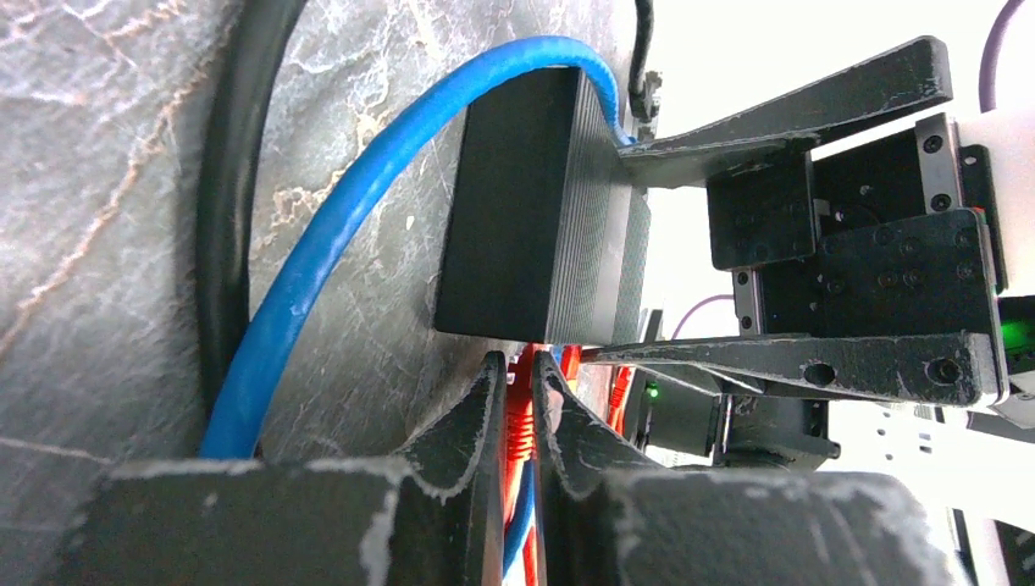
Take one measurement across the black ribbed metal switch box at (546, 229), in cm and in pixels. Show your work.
Actual size ~ 6.4 cm
Edge pixels: (534, 341), (564, 69)
Size in pixels = sqrt((564 - 534)**2 + (341 - 69)**2) = 274 px
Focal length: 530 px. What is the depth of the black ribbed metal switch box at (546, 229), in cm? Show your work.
Distance = focal length * actual size / size in pixels = 530 * 6.4 / 274 = 12.4 cm
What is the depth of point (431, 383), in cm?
13.4
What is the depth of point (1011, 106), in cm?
16.5
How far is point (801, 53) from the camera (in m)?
0.508
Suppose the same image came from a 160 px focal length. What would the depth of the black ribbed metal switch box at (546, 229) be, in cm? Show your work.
Distance = focal length * actual size / size in pixels = 160 * 6.4 / 274 = 3.7 cm
